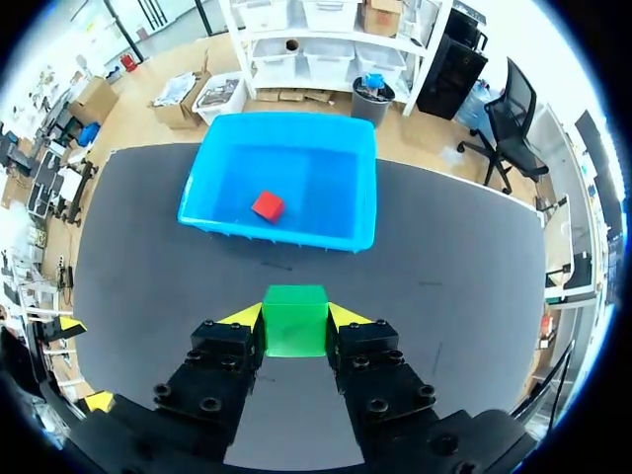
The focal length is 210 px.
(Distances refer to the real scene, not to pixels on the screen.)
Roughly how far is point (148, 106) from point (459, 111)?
2410 millimetres

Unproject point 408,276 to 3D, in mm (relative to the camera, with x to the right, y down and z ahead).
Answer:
(140, 61, 253)

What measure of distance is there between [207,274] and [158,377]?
0.226 meters

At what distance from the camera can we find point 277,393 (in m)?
0.219

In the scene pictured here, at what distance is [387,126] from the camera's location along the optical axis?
1158 millimetres

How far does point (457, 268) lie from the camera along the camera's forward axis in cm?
24.9

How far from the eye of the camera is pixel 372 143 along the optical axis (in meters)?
0.225

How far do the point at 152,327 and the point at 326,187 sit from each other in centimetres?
35.5

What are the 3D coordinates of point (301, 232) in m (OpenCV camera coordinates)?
(-0.004, 0.002, 0.275)

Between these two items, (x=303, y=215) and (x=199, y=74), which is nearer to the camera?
(x=303, y=215)

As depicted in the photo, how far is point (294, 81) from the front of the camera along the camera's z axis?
1116mm

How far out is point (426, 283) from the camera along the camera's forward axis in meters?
0.248

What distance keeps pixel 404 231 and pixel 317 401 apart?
0.267 metres

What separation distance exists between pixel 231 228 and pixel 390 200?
0.707 ft

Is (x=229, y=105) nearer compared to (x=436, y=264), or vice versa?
(x=436, y=264)

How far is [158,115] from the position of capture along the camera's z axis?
1.093 metres

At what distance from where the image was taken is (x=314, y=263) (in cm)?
26.4

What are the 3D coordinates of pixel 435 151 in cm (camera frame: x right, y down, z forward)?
(86.0, -52.0, 110.1)

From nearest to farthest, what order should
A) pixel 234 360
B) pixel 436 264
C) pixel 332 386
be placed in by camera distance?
pixel 234 360 < pixel 332 386 < pixel 436 264

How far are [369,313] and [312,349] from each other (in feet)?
0.563

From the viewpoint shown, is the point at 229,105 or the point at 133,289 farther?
the point at 229,105

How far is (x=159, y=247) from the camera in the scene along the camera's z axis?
0.279 meters

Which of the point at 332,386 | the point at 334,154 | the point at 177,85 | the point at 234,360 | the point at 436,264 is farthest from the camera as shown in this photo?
the point at 177,85
